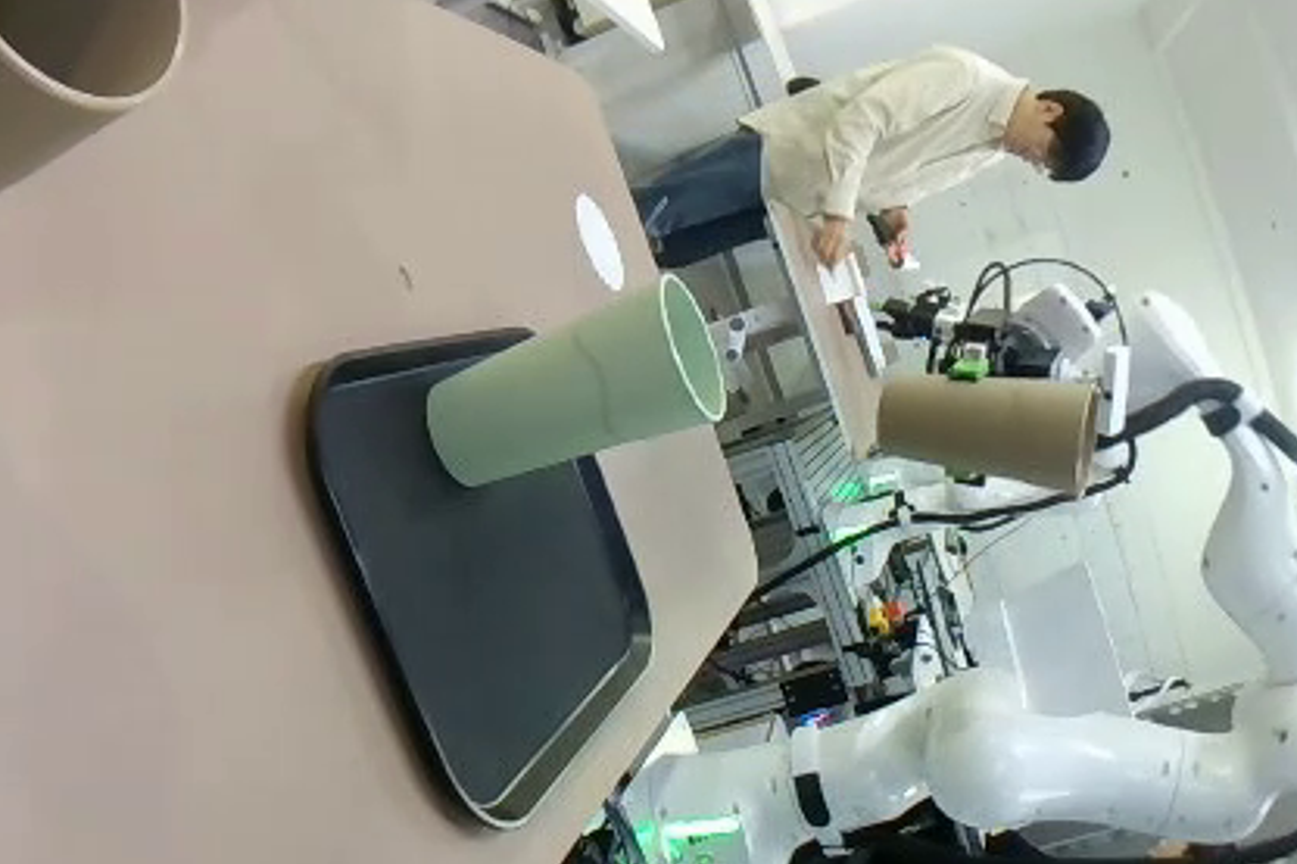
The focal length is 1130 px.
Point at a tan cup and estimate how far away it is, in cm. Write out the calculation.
Pixel: (1014, 428)
Endpoints: (879, 412), (1095, 439)
Size in pixels = sqrt((1095 - 879)^2 + (439 - 412)^2) = 218 px
True size: about 16.6 cm
Distance from the camera = focal length * true size / size in pixels = 1130 * 16.6 / 218 = 86.0 cm
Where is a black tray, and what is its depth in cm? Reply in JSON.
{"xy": [497, 591], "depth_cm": 65.8}
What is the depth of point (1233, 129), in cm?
408.4
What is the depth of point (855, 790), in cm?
109.2
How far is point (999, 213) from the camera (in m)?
4.953
